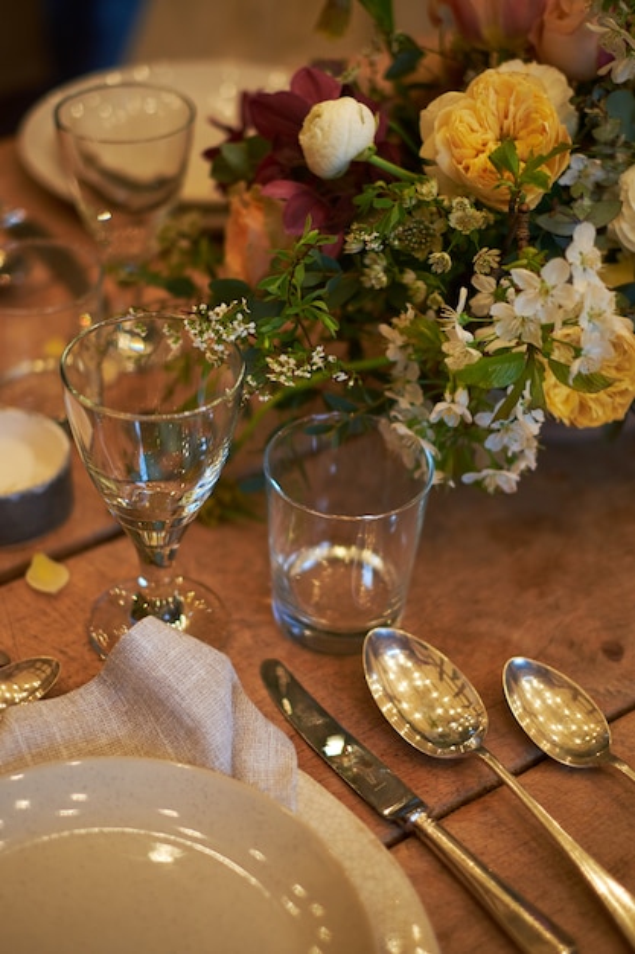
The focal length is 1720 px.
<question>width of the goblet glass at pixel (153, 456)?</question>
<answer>6.7 centimeters</answer>
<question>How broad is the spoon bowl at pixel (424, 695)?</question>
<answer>3.8 centimeters</answer>
